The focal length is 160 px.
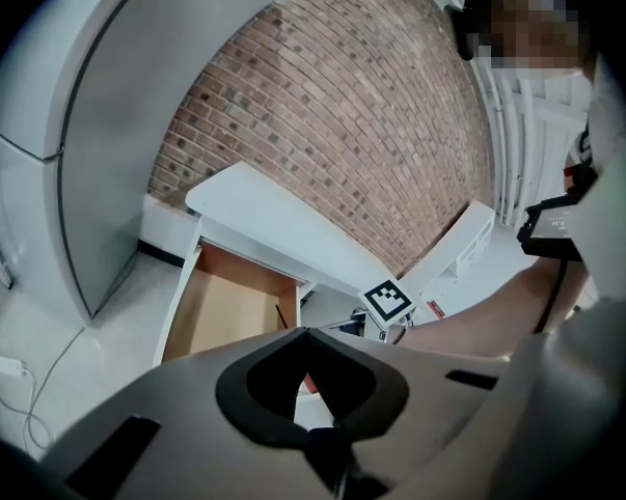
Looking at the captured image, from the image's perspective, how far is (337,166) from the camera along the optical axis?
805 millimetres

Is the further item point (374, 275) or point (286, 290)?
point (374, 275)

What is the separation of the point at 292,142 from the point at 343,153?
0.911 ft

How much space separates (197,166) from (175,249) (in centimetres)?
49.1

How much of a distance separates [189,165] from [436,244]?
2250 mm

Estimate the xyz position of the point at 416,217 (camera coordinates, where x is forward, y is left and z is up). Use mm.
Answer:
(1209, -892, 282)

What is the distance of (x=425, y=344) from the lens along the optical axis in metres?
0.17

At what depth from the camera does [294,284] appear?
45.5 centimetres

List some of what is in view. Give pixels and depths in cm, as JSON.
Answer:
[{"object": "brick wall", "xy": [360, 120], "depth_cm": 67.9}]

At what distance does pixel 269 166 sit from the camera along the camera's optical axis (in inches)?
27.99

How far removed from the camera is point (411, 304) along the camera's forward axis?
19.5 cm

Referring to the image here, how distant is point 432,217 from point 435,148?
628 mm

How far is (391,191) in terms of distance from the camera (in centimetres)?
99.3

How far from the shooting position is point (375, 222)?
43.82 inches

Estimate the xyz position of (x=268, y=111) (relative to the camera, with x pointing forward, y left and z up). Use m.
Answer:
(0.558, 0.194, 0.627)

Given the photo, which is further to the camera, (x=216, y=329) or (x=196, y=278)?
(x=196, y=278)

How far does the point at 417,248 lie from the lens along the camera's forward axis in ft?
4.86

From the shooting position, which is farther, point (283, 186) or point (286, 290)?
point (283, 186)
